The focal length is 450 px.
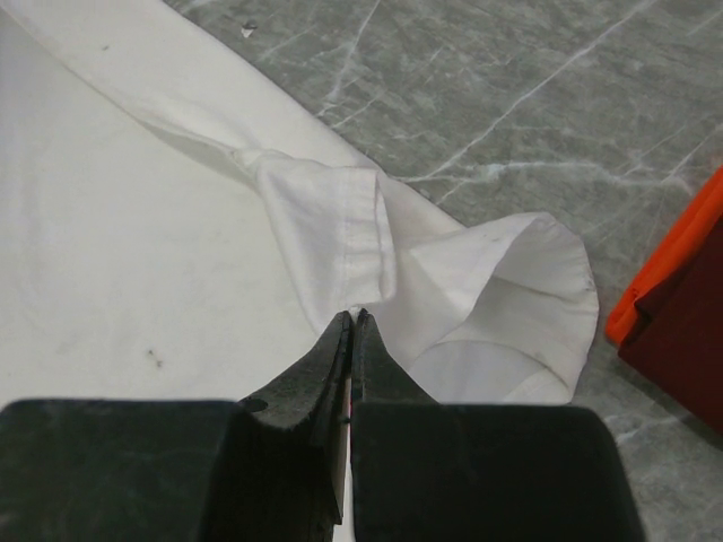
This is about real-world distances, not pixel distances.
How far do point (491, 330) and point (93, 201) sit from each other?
32.8 cm

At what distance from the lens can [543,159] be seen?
343mm

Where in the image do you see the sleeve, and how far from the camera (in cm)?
(508, 294), 32.1 cm

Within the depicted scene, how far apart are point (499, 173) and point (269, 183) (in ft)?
0.602

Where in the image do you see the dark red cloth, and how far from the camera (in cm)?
(678, 340), 27.5 cm

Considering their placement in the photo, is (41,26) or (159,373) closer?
(159,373)

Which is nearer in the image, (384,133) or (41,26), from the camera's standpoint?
(384,133)

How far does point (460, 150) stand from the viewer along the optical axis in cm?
34.7

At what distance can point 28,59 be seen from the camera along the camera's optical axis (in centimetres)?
37.3

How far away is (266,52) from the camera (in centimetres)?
36.5

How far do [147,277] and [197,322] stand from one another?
0.054 metres

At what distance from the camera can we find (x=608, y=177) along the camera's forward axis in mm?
339

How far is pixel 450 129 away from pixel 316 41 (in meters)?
0.133

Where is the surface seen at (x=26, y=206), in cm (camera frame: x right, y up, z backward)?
(-27.9, 5.1, -35.7)

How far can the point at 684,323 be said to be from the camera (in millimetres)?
276

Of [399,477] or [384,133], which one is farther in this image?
[384,133]

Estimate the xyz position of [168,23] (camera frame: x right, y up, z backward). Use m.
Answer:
(-0.170, 0.207, -0.371)

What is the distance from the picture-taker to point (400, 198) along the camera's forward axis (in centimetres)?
33.8

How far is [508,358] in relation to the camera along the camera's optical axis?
325 millimetres
